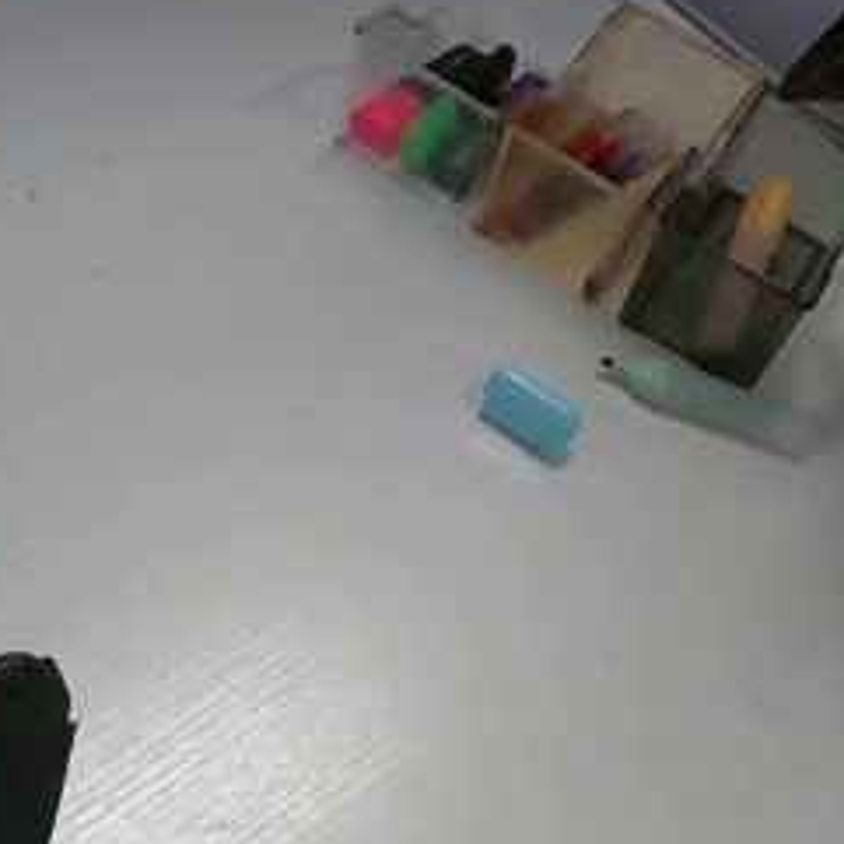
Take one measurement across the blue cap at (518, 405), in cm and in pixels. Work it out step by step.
True span ~ 4.3 cm
Opposite edges: (486, 384), (571, 440)
Span in the image = sqrt((571 - 486)**2 + (440 - 384)**2) = 102 px
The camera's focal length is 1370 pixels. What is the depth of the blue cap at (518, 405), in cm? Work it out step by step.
Depth = focal length * true span / span in the image = 1370 * 4.3 / 102 = 57.8 cm
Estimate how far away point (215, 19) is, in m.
0.69
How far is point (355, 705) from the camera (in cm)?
47.8
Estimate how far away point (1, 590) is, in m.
0.46
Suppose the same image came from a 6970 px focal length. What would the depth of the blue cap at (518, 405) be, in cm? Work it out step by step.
Depth = focal length * true span / span in the image = 6970 * 4.3 / 102 = 293.8 cm
